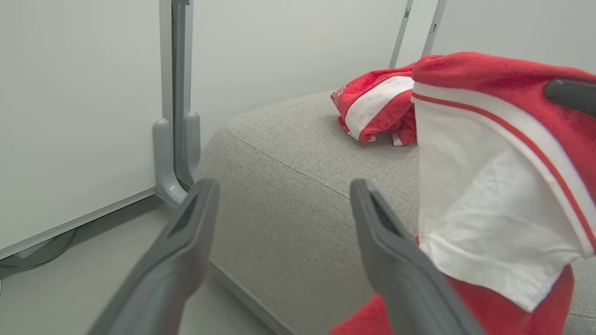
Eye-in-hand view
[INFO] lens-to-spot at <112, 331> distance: 61 millimetres
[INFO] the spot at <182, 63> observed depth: 715 millimetres
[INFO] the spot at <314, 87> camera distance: 1137 millimetres
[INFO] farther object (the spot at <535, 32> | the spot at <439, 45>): the spot at <439, 45>
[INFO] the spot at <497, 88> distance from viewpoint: 199 millimetres
